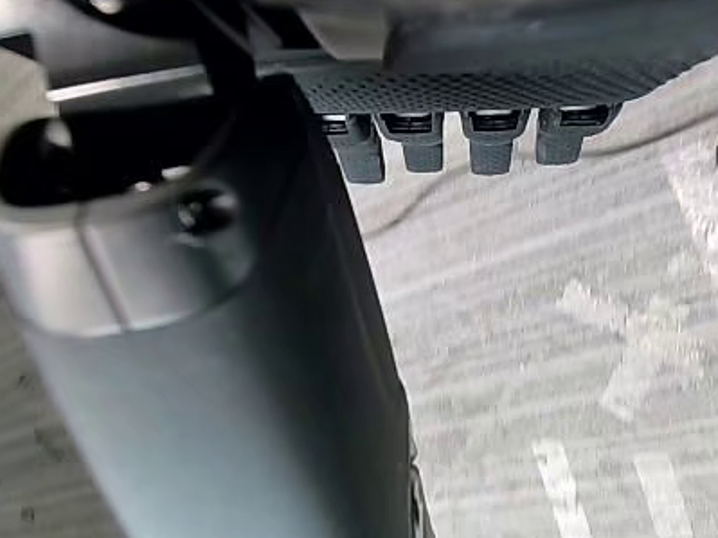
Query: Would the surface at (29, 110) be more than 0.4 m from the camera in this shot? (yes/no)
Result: Yes.
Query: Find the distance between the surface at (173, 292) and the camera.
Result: 0.050 m.
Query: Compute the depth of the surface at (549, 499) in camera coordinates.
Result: 0.666 m.
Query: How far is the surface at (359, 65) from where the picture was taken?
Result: 0.073 m.
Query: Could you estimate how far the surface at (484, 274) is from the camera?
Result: 0.655 m.
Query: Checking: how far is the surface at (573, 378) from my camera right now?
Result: 0.621 m.
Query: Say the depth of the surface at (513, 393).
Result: 0.665 m.
